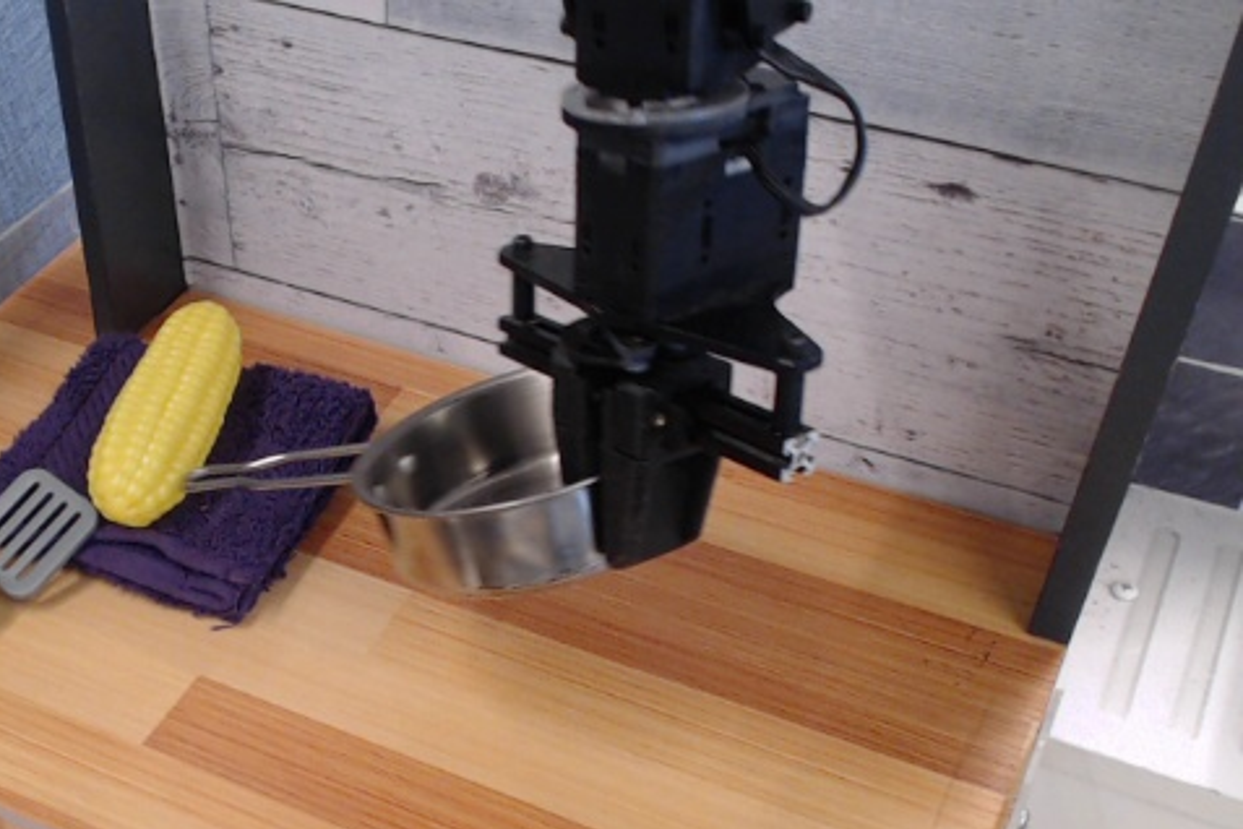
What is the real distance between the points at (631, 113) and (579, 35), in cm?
2.1
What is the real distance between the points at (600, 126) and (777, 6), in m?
0.046
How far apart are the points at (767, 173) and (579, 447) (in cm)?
7.6
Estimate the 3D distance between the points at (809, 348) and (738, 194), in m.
0.042
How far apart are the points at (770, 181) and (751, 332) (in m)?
0.038
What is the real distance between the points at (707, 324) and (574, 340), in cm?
4.2
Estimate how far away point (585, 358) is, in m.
0.377
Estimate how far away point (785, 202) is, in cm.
36.0
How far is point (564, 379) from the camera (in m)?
0.378
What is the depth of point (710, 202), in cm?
34.6
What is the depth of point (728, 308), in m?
0.355
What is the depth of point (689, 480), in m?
0.387
